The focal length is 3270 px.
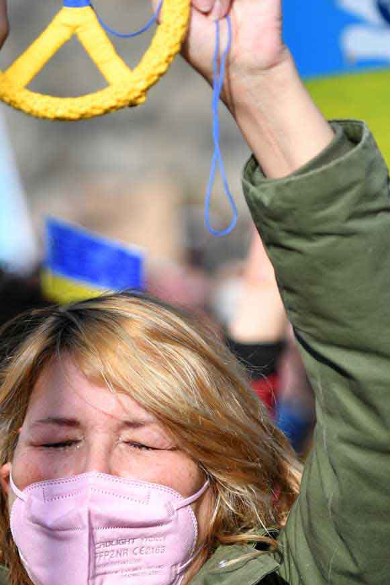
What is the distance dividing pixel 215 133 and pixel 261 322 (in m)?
2.53

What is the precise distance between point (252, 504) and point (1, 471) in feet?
1.35

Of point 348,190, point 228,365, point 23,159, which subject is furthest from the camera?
point 23,159

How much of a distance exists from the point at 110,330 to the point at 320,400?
1.90 feet

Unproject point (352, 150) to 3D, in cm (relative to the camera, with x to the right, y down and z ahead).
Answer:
(18, -16, 370)

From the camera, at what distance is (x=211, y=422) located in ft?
14.2

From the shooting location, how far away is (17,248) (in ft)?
37.6

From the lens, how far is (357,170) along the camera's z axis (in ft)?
12.0

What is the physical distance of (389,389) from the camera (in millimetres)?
3675

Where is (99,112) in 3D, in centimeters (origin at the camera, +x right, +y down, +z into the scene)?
(-12, -22, 398)

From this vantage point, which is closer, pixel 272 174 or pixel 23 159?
pixel 272 174

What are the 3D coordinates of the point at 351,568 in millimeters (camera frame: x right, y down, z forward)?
(184, 325, 3841)

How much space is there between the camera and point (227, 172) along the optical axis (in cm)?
2086

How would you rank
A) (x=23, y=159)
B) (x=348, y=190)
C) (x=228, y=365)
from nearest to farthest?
(x=348, y=190) < (x=228, y=365) < (x=23, y=159)

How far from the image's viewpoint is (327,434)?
3837mm

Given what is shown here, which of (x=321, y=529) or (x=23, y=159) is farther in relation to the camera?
(x=23, y=159)

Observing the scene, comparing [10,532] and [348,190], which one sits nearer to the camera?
[348,190]

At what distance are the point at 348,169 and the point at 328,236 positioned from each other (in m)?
0.08

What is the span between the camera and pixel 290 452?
4.64 meters

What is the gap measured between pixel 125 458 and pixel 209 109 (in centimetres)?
1696

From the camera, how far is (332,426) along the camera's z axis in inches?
150

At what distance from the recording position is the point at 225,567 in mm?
4089

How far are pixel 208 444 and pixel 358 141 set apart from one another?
25.9 inches
